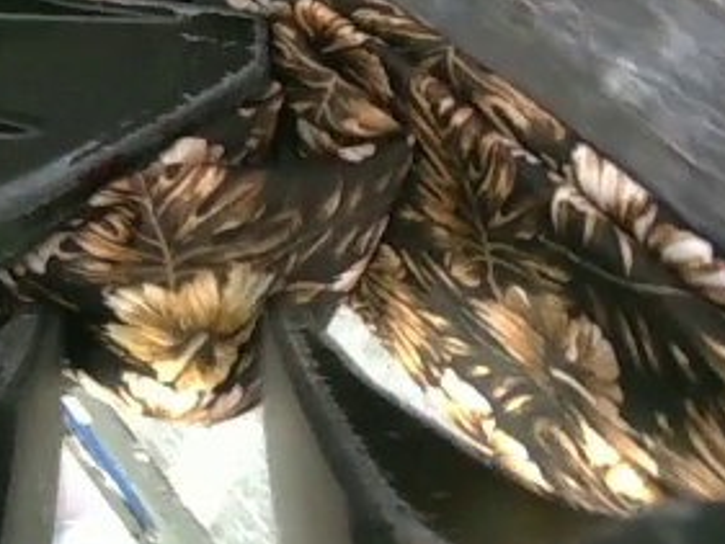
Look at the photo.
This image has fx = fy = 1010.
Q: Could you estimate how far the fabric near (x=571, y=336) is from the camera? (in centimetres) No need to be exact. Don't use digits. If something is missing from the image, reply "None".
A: Thirteen centimetres.
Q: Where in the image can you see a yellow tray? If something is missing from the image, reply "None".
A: None
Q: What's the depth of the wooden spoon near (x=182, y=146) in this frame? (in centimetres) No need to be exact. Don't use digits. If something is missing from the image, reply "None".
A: None
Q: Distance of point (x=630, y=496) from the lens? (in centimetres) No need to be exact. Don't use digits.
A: Fourteen centimetres.
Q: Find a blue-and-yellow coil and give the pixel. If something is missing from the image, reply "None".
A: None
